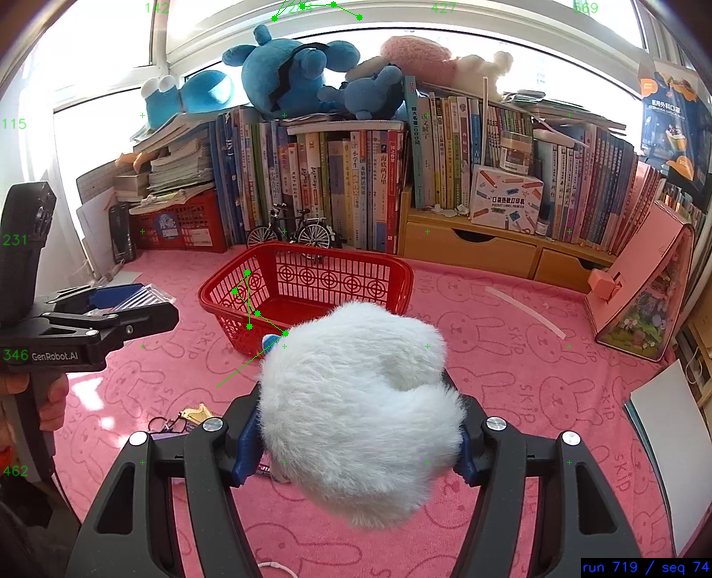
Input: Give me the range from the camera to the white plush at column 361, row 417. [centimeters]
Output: Approximately 7.1 cm.
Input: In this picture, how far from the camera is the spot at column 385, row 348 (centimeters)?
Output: 8.8 cm from the camera.
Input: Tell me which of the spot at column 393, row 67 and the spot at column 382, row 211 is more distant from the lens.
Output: Farther: the spot at column 382, row 211
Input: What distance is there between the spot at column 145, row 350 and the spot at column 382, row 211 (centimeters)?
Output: Estimated: 45.2 cm.
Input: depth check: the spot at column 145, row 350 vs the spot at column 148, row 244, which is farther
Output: Probably the spot at column 148, row 244.
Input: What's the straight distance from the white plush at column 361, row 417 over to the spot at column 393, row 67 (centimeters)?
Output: Around 47.1 cm.
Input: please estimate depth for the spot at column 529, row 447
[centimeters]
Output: 6.5 cm or so.
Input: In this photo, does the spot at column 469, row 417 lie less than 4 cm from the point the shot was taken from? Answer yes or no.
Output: no
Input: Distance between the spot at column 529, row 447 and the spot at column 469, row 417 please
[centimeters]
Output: Around 2.4 cm.
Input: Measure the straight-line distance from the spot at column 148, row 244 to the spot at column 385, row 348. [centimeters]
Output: Approximately 78.2 cm.
